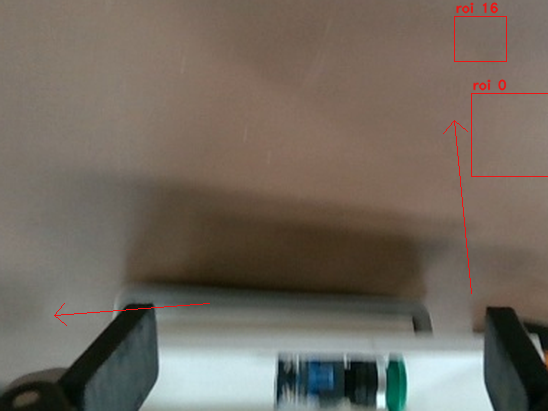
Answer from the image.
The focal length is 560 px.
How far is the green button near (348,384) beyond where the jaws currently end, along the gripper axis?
approximately 12.6 in
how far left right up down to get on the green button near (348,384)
0.1 in right and 7.9 in down
